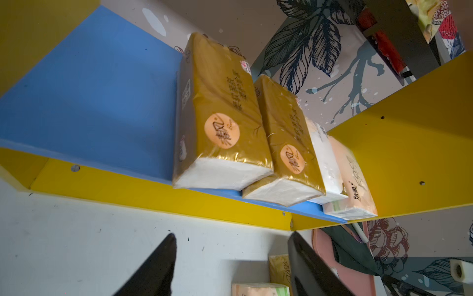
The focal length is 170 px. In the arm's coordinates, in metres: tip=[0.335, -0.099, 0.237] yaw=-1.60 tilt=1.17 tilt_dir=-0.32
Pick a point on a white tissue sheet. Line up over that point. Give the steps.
White tissue sheet: pixel (322, 147)
Going straight down, the gripper lands at: (182, 250)
Error right in the image ≈ 0.190 m
Error up in the image ≈ 0.141 m
Image right, in the arm's axes = (cos(yaw), sin(yaw)) = (cos(-1.60), sin(-1.60)) = (-0.029, -1.000)
Image up, in the arm's axes = (-sin(yaw), cos(yaw)) = (1.000, -0.029)
Move = error right × image right + error up × image up = 0.190 × (-0.029, -1.000) + 0.141 × (1.000, -0.029) = (0.135, -0.194) m
Target = tip + move = (0.335, -0.099) + (0.135, -0.194) = (0.470, -0.293) m
Length of the move = √(0.135² + (-0.194)²) = 0.236 m
Lined up before moving (within 0.02 m)? 0.236 ≥ 0.02, so no
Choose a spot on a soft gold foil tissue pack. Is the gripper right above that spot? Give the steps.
Soft gold foil tissue pack: pixel (294, 184)
Going straight down, the gripper lands at: (182, 250)
Error right in the image ≈ 0.086 m
Error up in the image ≈ 0.055 m
Image right, in the arm's axes = (cos(yaw), sin(yaw)) = (cos(-1.60), sin(-1.60)) = (-0.029, -1.000)
Image up, in the arm's axes = (-sin(yaw), cos(yaw)) = (1.000, -0.029)
Move = error right × image right + error up × image up = 0.086 × (-0.029, -1.000) + 0.055 × (1.000, -0.029) = (0.053, -0.088) m
Target = tip + move = (0.335, -0.099) + (0.053, -0.088) = (0.388, -0.187) m
Length of the move = √(0.053² + (-0.088)²) = 0.103 m
Lined up (within 0.02 m)? 0.103 ≥ 0.02, so no
